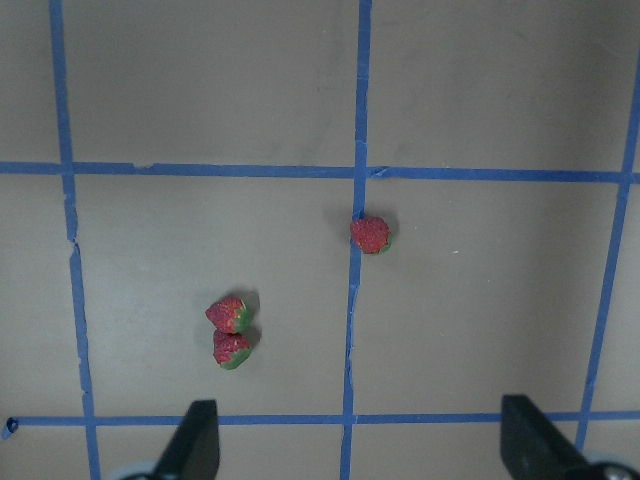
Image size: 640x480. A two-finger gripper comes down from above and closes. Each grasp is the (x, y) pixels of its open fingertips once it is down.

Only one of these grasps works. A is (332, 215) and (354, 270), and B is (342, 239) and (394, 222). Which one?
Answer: B

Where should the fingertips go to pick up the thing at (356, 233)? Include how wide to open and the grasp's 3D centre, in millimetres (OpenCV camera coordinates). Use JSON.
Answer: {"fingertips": [[345, 249], [394, 214]], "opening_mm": 52, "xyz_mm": [42, -8, 403]}

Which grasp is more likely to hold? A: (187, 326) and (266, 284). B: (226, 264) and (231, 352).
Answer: A

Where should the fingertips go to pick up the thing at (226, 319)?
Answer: [[197, 298], [261, 321]]

